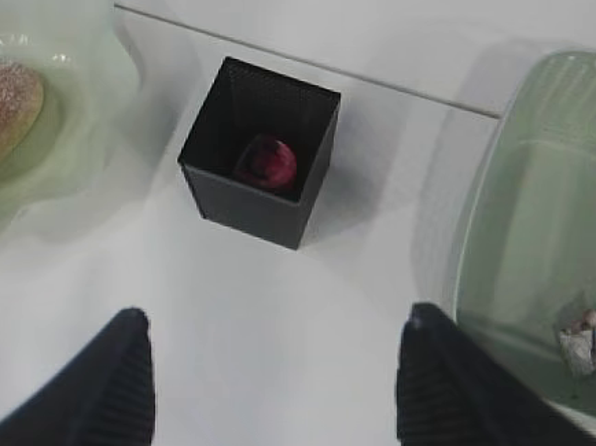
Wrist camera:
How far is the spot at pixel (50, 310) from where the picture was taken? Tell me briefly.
From the viewpoint of this photo, the spot at pixel (50, 310) is 45.1 centimeters away.
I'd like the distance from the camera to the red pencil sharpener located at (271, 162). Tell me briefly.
The red pencil sharpener located at (271, 162) lies at roughly 45.7 centimeters from the camera.
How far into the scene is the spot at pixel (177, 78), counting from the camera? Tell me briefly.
From the viewpoint of this photo, the spot at pixel (177, 78) is 50.2 centimeters away.
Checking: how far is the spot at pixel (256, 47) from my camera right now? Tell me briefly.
The spot at pixel (256, 47) appears at a camera distance of 51.1 centimeters.
